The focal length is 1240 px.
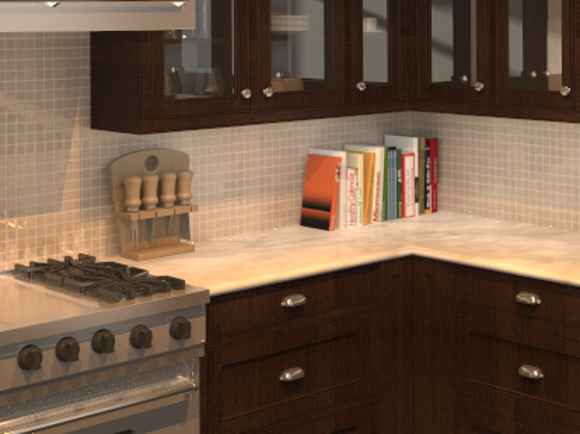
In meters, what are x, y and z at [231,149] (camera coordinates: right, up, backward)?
(-0.21, 0.25, -4.55)

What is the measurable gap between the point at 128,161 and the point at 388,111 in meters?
1.02

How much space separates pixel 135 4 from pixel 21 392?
3.53 feet

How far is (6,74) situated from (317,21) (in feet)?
3.57

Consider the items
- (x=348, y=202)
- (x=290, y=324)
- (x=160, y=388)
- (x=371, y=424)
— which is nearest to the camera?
(x=160, y=388)

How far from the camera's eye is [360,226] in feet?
15.5

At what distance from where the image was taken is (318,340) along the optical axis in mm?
4113

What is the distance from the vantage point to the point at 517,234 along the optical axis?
4.50m

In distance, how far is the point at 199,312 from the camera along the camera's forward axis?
12.2ft

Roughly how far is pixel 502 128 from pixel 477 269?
0.82 m

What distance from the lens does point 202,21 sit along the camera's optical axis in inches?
159

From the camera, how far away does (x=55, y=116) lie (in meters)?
4.08

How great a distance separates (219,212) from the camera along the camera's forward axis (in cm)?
455

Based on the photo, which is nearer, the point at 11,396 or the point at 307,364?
the point at 11,396

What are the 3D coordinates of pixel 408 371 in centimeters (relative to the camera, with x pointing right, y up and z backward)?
(41, -53, -439)

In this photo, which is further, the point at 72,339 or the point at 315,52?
the point at 315,52

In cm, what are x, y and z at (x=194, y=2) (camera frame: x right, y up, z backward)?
(-29, 63, -364)

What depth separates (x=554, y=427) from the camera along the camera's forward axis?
13.0 feet

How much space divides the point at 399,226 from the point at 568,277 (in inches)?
40.0

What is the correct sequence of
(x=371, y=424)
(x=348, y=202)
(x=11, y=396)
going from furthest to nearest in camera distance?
(x=348, y=202)
(x=371, y=424)
(x=11, y=396)

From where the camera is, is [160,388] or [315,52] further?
[315,52]

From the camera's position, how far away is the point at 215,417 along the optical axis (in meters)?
3.88

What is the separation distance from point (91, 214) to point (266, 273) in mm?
669
